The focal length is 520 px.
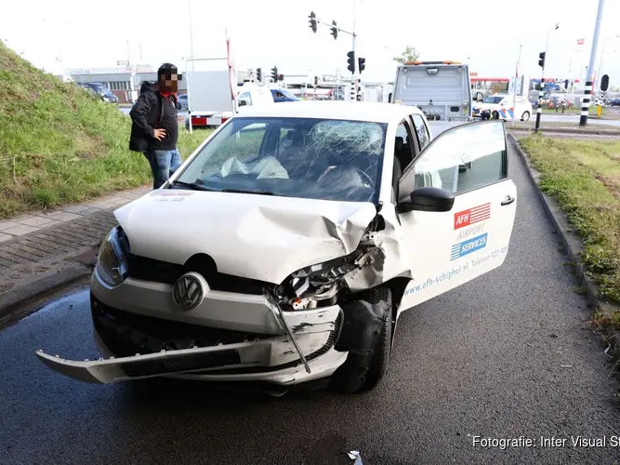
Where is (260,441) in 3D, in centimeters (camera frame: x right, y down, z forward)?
(-27, 116, 288)

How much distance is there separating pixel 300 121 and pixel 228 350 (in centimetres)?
214

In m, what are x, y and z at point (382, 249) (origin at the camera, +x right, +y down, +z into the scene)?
(0.42, 0.10, 3.01)

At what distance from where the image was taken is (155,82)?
6297 millimetres

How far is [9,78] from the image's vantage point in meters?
10.2

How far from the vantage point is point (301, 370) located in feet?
9.06

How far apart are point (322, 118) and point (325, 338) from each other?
6.46 feet

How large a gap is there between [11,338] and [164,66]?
352 centimetres

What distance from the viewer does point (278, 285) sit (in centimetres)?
273

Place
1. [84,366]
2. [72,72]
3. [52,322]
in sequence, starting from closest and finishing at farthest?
[84,366], [52,322], [72,72]

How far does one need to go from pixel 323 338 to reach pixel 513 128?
26.1 metres

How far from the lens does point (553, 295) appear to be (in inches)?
196

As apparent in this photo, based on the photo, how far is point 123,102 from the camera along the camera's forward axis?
198 ft

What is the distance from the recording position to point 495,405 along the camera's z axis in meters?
3.22

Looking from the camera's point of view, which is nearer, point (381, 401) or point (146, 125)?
point (381, 401)

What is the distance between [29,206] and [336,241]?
19.7 ft

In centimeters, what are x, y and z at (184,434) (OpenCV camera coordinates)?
(-71, 114, 293)

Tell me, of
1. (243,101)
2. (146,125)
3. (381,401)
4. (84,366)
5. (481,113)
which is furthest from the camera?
(481,113)

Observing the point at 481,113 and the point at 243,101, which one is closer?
the point at 243,101

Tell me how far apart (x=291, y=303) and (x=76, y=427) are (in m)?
1.48

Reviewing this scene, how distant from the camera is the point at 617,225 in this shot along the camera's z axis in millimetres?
6562

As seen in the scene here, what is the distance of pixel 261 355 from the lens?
104 inches

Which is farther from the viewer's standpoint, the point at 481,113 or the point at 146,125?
the point at 481,113
